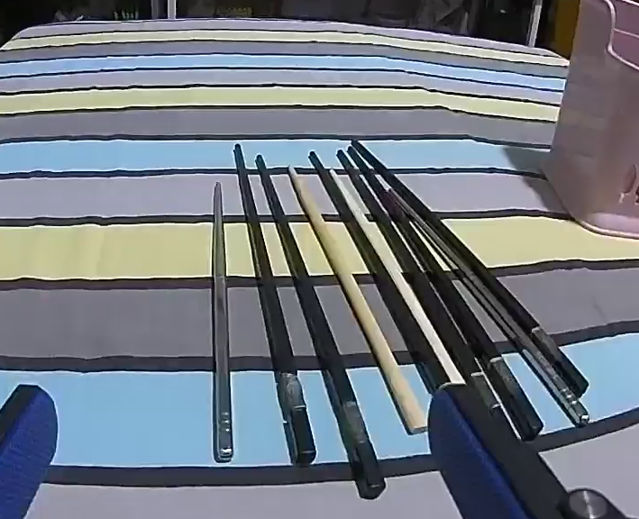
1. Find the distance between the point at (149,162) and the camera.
34.4 cm
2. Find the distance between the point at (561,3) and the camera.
148.0 cm
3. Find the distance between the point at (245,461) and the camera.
18.4 cm
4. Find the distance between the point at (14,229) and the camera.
27.0 cm
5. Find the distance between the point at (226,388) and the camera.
20.8 cm
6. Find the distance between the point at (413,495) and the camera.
18.1 cm
